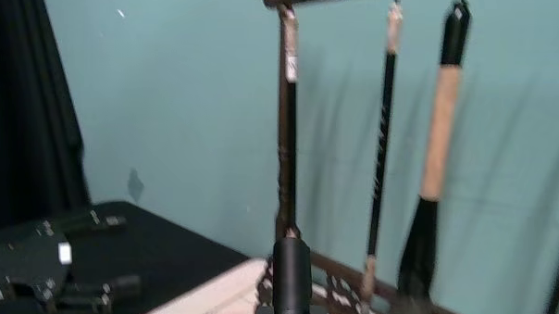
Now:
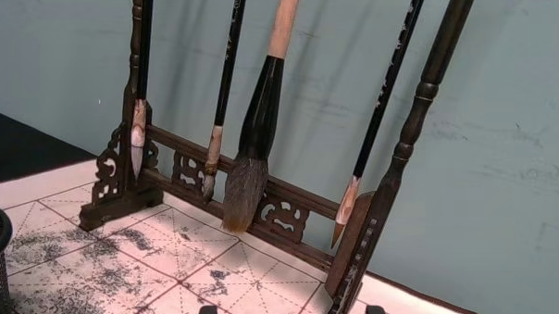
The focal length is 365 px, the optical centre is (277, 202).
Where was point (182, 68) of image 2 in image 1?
[321, 175]
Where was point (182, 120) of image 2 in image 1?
[325, 223]
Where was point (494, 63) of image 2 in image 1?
out of view
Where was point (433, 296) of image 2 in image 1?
out of view
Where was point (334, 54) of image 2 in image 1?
[485, 153]
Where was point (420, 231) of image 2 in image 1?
out of view
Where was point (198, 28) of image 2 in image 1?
[332, 139]
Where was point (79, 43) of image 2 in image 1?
[229, 163]
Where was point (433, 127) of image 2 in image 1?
out of view
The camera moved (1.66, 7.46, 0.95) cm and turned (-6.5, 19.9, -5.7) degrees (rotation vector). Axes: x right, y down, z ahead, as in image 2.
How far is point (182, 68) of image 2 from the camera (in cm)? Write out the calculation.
Match in image 1: (321, 175)
Lens distortion: small
Without the rotation = (321, 175) rotated by (6.5, -19.9, 5.7) degrees = (197, 130)
Shift in y = 130 - 68 = 62 px
Pixels from centre = 130 - 202 = -72 px
Depth = (focal length × move down - pixels from centre × move ahead) / shift = (365 × 7.46 - (-72) × 0.95) / 62 = (2722.9 - (-68.4)) / 62 = 2791.3 / 62 = 45.0 cm
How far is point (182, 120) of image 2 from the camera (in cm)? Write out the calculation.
Match in image 1: (325, 223)
Lens distortion: small
Without the rotation = (325, 223) rotated by (6.5, -19.9, 5.7) degrees = (197, 179)
Shift in y = 179 - 120 = 59 px
Pixels from centre = 179 - 202 = -23 px
Depth = (focal length × move down - pixels from centre × move ahead) / shift = (365 × 7.46 - (-23) × 0.95) / 59 = (2722.9 - (-21.85)) / 59 = 2744.75 / 59 = 46.5 cm
